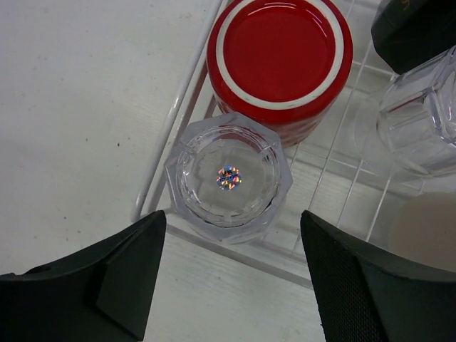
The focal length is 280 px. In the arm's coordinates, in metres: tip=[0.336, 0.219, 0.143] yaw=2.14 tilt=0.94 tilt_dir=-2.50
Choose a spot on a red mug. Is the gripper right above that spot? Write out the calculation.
Red mug: pixel (277, 57)
Where the gripper would land: (231, 209)
Offset right in the picture: about 0.025 m
Offset up in the picture: about 0.082 m
Picture right, in the arm's axes = (cos(yaw), sin(yaw)) = (cos(2.14), sin(2.14)) = (-0.539, 0.842)
Picture up, in the arm's axes = (-sin(yaw), cos(yaw)) = (-0.842, -0.539)
Move = offset right * picture right + offset up * picture up = 0.025 * (-0.539, 0.842) + 0.082 * (-0.842, -0.539) = (-0.083, -0.023) m
New position = tip + move = (0.336, 0.219) + (-0.083, -0.023) = (0.253, 0.196) m
Length of the move = sqrt((-0.083)^2 + (-0.023)^2) = 0.086 m
Lined up (within 0.02 m)? 0.086 >= 0.02, so no
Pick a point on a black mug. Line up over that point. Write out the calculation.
Black mug: pixel (414, 21)
Where the gripper would land: (231, 209)
Offset right in the picture: about 0.116 m
Offset up in the picture: about 0.120 m
Picture right, in the arm's axes = (cos(yaw), sin(yaw)) = (cos(2.14), sin(2.14)) = (-0.539, 0.842)
Picture up, in the arm's axes = (-sin(yaw), cos(yaw)) = (-0.842, -0.539)
Move = offset right * picture right + offset up * picture up = 0.116 * (-0.539, 0.842) + 0.120 * (-0.842, -0.539) = (-0.164, 0.033) m
New position = tip + move = (0.336, 0.219) + (-0.164, 0.033) = (0.172, 0.252) m
Length of the move = sqrt((-0.164)^2 + 0.033^2) = 0.167 m
Lined up already (within 0.02 m)? 0.167 >= 0.02, so no
